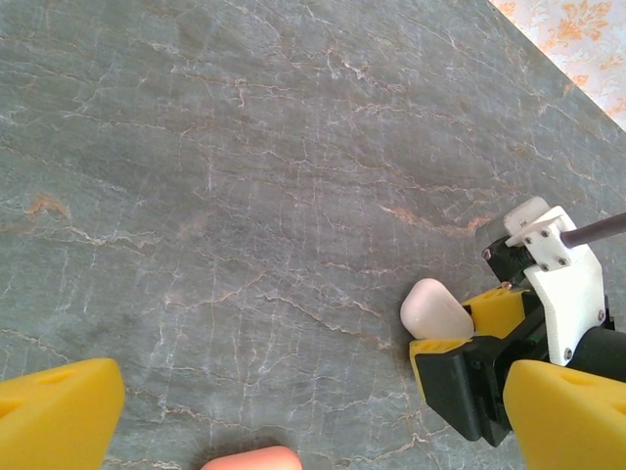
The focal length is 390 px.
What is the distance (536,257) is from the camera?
0.19 m

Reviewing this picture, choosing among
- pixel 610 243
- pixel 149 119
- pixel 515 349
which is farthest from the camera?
pixel 610 243

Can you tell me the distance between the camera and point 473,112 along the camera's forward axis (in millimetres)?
377

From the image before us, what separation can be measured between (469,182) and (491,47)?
0.582 ft

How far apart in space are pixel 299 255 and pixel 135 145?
123 millimetres

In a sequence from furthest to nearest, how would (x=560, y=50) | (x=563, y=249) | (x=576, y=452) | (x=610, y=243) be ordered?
(x=560, y=50) > (x=610, y=243) > (x=563, y=249) > (x=576, y=452)

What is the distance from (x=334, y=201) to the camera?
282mm

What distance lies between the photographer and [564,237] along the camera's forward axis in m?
0.18

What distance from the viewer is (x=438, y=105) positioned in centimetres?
35.6

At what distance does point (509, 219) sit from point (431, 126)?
17.7 centimetres

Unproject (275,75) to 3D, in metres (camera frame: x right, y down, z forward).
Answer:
(-0.024, -0.118, 0.284)

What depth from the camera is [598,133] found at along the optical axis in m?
0.48

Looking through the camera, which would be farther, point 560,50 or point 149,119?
point 560,50

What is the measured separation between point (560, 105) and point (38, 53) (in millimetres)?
515

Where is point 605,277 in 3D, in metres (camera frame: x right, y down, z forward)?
(0.324, 0.045, 0.415)

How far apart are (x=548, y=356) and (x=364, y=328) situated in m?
0.11

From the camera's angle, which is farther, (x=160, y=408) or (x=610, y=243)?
(x=610, y=243)

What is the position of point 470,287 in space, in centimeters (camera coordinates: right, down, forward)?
(13.7, 4.3, 32.3)

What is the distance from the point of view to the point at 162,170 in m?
0.23

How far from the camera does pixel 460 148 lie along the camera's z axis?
1.168ft

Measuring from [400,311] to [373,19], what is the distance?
258 millimetres

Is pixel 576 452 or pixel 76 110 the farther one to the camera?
pixel 76 110

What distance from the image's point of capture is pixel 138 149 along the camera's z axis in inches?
9.02
